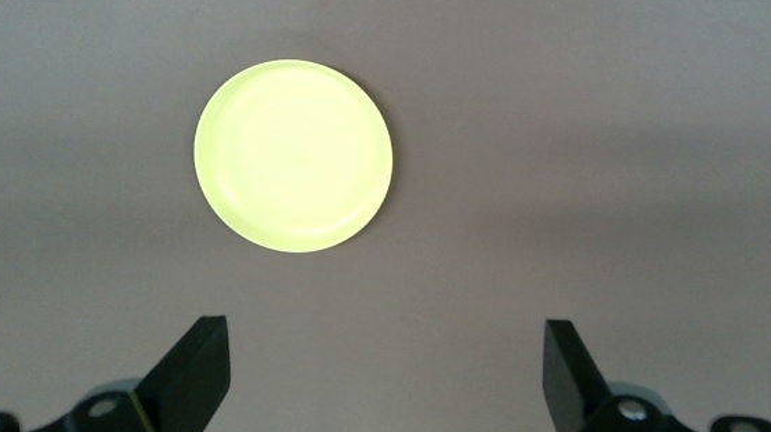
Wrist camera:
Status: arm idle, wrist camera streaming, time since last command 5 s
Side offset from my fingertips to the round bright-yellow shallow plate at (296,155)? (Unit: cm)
Left by 11.2 cm
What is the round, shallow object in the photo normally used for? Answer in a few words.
Serving or holding food
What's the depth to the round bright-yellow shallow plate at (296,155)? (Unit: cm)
51.4 cm
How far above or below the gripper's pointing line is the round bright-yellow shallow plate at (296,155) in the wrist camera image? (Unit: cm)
Up by 0.3 cm
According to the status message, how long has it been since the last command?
It has been 5 s since the last command.
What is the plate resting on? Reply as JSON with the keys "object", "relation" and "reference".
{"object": "plate", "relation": "on", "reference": "plain grey surface"}
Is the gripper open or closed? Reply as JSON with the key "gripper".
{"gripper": "open"}
